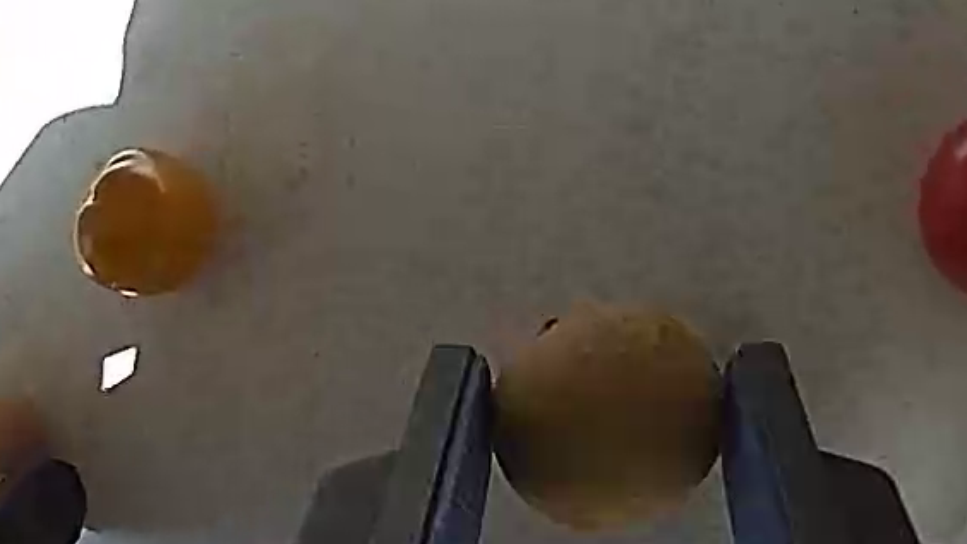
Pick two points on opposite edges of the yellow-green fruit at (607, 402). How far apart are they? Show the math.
True size: about 2.5 cm
Edges: (607, 306), (607, 529)
Size in pixels = 529 - 306 = 223 px
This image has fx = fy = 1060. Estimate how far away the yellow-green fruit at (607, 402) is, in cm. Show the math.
Distance = focal length * true size / size in pixels = 1060 * 2.5 / 223 = 11.9 cm
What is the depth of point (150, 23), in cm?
17.0
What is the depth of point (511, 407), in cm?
11.4
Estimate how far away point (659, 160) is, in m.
0.141
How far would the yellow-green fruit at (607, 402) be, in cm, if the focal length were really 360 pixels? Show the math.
Distance = focal length * true size / size in pixels = 360 * 2.5 / 223 = 4.0 cm
